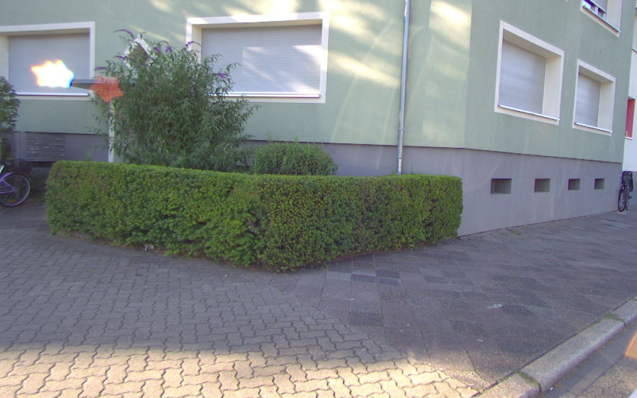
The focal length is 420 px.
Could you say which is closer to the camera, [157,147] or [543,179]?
[157,147]

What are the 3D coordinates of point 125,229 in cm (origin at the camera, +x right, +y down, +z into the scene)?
(-250, 38, 545)

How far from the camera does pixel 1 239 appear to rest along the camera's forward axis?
5.59 meters

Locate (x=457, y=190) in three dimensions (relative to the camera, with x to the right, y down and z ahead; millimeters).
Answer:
(2380, -147, 7187)

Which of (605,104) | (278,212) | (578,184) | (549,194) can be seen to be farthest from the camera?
(605,104)

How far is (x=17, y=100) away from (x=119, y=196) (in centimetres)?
723

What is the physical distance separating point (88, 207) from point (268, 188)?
8.59ft

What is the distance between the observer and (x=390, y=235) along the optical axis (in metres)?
6.12

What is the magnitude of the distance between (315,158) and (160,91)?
7.97ft

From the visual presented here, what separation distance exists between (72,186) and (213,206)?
2174 millimetres

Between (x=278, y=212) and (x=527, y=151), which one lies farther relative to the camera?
(x=527, y=151)

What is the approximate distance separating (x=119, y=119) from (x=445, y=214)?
549cm

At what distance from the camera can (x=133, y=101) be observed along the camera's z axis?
6097 mm

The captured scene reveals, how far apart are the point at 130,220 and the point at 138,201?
0.28 meters

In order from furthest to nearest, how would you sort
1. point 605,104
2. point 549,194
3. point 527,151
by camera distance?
point 605,104, point 549,194, point 527,151

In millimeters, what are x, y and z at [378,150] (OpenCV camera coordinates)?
(1155, -914, 8046)

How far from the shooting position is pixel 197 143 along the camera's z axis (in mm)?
6133

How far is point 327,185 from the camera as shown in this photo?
206 inches

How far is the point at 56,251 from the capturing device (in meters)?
5.18

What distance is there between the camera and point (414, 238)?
6.67 meters

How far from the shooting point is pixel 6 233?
5901 millimetres

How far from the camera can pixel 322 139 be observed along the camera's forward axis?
685 centimetres
